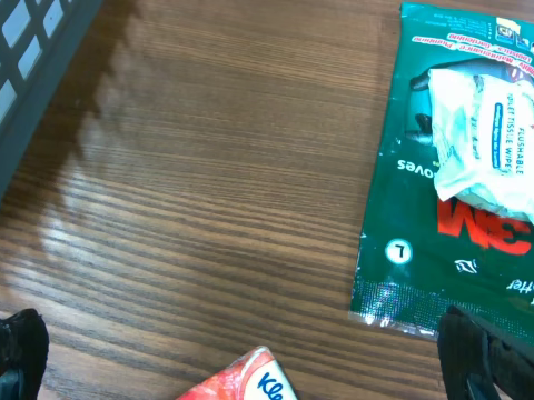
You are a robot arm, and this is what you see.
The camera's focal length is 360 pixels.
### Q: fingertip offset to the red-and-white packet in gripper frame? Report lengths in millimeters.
2 mm to the right; 83 mm down; 48 mm forward.

